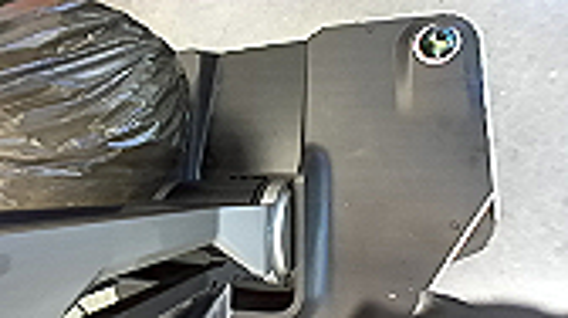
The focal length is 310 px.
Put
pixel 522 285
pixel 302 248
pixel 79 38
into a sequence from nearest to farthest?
pixel 79 38
pixel 302 248
pixel 522 285

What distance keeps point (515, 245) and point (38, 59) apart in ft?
2.411

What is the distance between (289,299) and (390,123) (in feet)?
0.819

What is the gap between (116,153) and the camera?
11.88 inches

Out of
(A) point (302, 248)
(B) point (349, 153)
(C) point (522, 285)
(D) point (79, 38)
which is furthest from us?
(C) point (522, 285)

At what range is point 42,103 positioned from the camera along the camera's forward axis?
26.2cm

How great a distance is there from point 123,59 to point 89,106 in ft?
0.184

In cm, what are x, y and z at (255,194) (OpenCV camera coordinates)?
(-3.0, 3.7, 32.4)

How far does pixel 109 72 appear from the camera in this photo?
0.943ft

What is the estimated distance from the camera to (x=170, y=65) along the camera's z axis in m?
0.344

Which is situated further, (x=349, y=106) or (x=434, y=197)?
(x=349, y=106)

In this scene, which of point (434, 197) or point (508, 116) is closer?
point (434, 197)

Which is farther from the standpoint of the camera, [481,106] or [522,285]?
[522,285]

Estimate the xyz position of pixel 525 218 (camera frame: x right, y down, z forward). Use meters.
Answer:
(0.438, 0.106, 0.550)

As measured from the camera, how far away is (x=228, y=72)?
0.497m

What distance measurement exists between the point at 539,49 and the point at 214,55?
60.1 centimetres

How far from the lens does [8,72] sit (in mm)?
252

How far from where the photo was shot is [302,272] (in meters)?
0.353

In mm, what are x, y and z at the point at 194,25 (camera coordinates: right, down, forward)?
(-242, -367, 830)

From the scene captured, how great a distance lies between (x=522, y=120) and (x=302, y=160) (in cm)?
46.4

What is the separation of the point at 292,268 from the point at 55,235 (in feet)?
0.830

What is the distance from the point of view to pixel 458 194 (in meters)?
0.356

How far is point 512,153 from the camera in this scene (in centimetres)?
56.8
